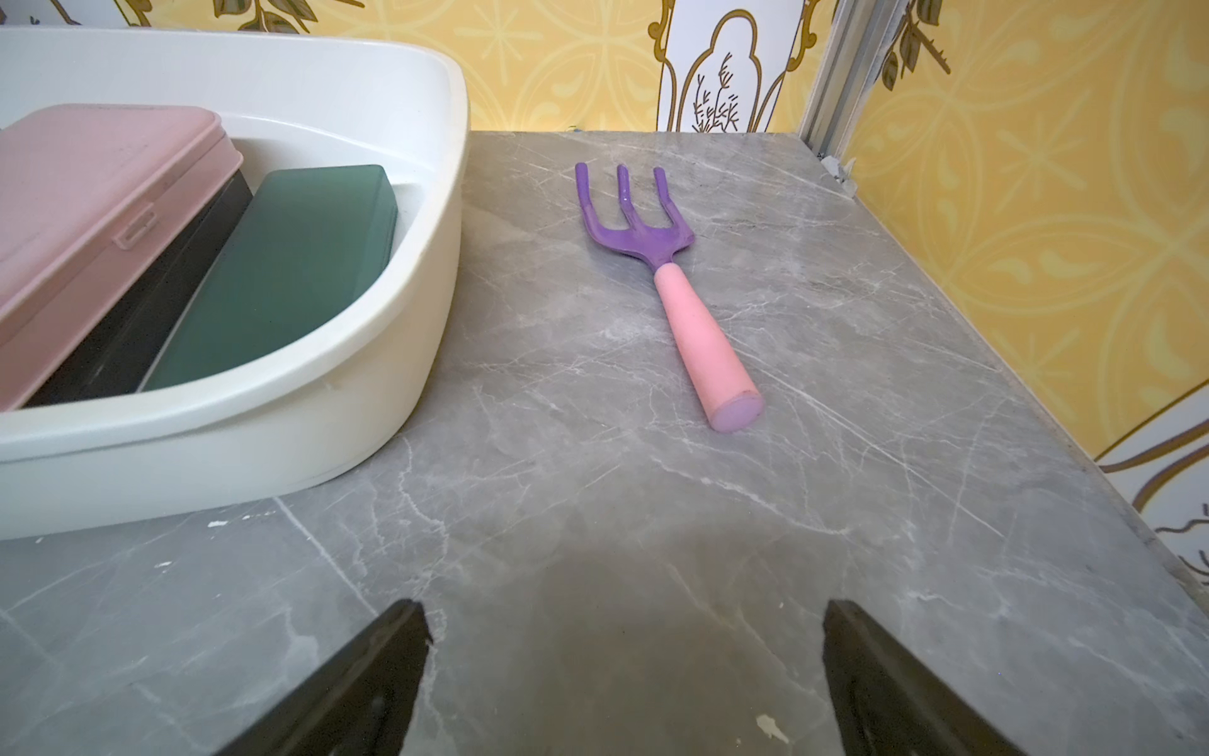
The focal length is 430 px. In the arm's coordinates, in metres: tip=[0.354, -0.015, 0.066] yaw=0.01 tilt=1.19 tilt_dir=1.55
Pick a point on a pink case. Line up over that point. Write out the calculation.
Pink case: at (111, 174)
Spot straight below the gripper: (602, 678)
Error right in the picture ≈ -0.235 m
Error up in the picture ≈ 0.169 m
Picture right, in the arm's axes = (cos(yaw), sin(yaw)) = (cos(0.01), sin(0.01)) = (1.000, 0.010)
Picture up, in the arm's axes = (-sin(yaw), cos(yaw)) = (-0.010, 1.000)
Move = error right × picture right + error up × picture up = -0.235 × (1.000, 0.010) + 0.169 × (-0.010, 1.000) = (-0.237, 0.167) m
Target = tip + move = (0.354, -0.015) + (-0.237, 0.167) = (0.117, 0.152) m
Distance to move = √((-0.237)² + 0.167²) = 0.290 m
Lined up to begin with (within 0.02 m)? 0.290 ≥ 0.02, so no
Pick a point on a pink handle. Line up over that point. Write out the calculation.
Pink handle: at (728, 395)
Spot straight below the gripper: (602, 678)
Error right in the picture ≈ 0.053 m
Error up in the picture ≈ 0.096 m
Picture right, in the arm's axes = (cos(yaw), sin(yaw)) = (cos(0.01), sin(0.01)) = (1.000, 0.010)
Picture up, in the arm's axes = (-sin(yaw), cos(yaw)) = (-0.010, 1.000)
Move = error right × picture right + error up × picture up = 0.053 × (1.000, 0.010) + 0.096 × (-0.010, 1.000) = (0.052, 0.097) m
Target = tip + move = (0.354, -0.015) + (0.052, 0.097) = (0.406, 0.082) m
Distance to move = √(0.052² + 0.097²) = 0.110 m
Lined up to begin with (within 0.02 m)? 0.110 ≥ 0.02, so no
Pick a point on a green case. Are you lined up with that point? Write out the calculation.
Green case: at (304, 256)
Spot straight below the gripper: (602, 678)
Error right in the picture ≈ -0.158 m
Error up in the picture ≈ 0.161 m
Picture right, in the arm's axes = (cos(yaw), sin(yaw)) = (cos(0.01), sin(0.01)) = (1.000, 0.010)
Picture up, in the arm's axes = (-sin(yaw), cos(yaw)) = (-0.010, 1.000)
Move = error right × picture right + error up × picture up = -0.158 × (1.000, 0.010) + 0.161 × (-0.010, 1.000) = (-0.160, 0.159) m
Target = tip + move = (0.354, -0.015) + (-0.160, 0.159) = (0.194, 0.144) m
Distance to move = √((-0.160)² + 0.159²) = 0.226 m
Lined up (within 0.02 m)? 0.226 ≥ 0.02, so no
